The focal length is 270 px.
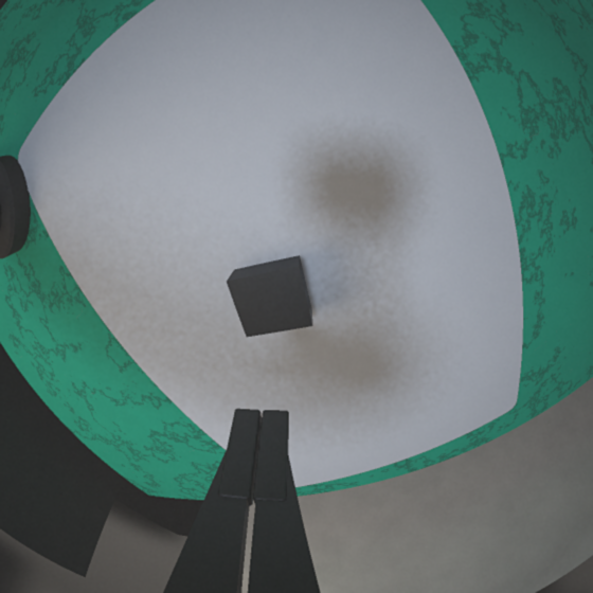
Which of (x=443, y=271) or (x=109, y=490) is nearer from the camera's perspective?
(x=443, y=271)

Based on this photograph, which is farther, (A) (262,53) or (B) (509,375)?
(B) (509,375)

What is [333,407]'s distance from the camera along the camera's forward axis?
0.658 ft

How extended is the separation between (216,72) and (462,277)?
18.7cm

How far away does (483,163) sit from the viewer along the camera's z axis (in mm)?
117

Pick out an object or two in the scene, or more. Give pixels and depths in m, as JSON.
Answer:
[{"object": "block", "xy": [271, 297], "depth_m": 0.139}]

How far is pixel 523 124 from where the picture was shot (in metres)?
0.102

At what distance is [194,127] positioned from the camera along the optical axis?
11.7 centimetres

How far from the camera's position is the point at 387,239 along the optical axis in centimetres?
14.2

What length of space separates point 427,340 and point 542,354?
0.147 metres

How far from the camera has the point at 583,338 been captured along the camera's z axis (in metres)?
0.171

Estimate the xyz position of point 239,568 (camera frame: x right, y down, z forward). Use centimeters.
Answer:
(-1.3, 6.4, 4.0)

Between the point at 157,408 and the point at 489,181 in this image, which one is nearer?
the point at 489,181

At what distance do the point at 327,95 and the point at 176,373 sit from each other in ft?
0.692

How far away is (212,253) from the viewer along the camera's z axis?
0.148 m

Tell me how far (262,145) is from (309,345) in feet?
0.405

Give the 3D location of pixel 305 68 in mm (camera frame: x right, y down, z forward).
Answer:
(5, -115, 102)

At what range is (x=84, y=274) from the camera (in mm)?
156
